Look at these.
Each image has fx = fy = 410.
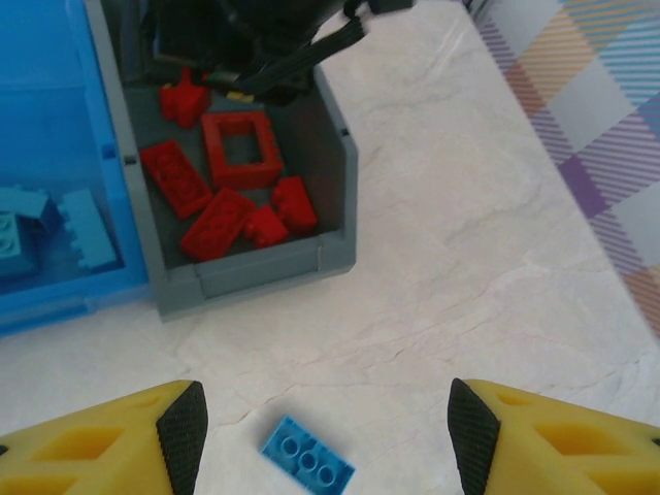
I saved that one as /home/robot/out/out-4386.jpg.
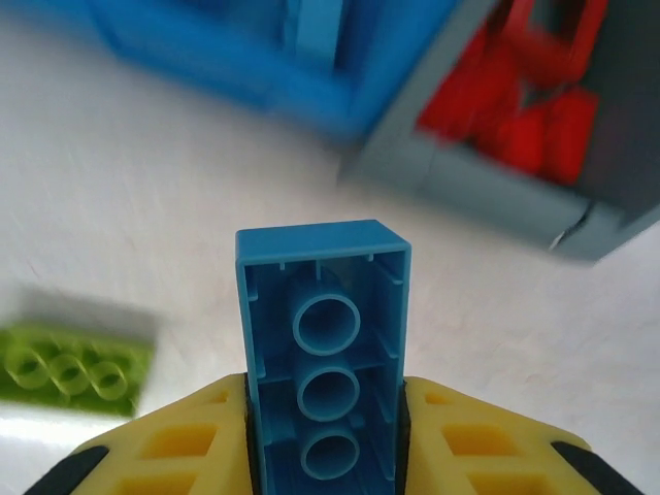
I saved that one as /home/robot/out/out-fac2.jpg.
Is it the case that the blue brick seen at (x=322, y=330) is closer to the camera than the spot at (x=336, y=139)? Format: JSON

{"result": true}

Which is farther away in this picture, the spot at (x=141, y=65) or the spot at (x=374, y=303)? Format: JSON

{"result": "spot at (x=141, y=65)"}

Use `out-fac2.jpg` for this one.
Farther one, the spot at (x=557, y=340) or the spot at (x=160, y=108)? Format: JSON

{"result": "spot at (x=557, y=340)"}

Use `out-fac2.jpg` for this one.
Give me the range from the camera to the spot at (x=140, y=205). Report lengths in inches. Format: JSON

{"result_in": 7.9}

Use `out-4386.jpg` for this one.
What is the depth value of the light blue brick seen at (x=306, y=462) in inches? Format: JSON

{"result_in": 11.2}

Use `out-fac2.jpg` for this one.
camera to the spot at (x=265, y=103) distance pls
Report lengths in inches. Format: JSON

{"result_in": 7.0}

